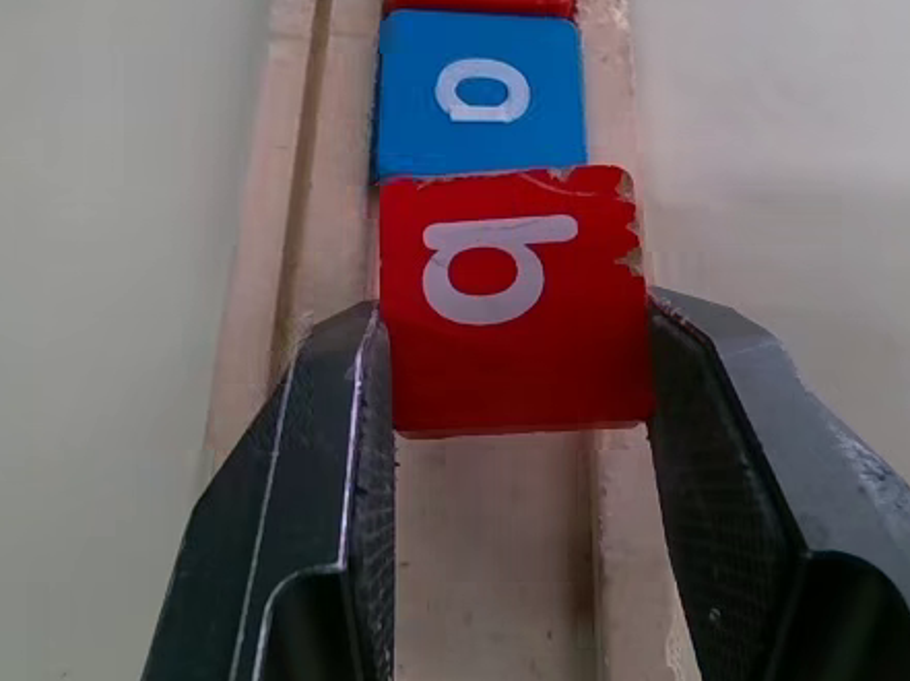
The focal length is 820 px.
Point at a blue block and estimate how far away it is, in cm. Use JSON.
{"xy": [479, 89], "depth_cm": 11.8}
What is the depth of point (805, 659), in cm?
6.1
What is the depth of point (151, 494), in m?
0.11
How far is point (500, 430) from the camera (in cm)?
9.0
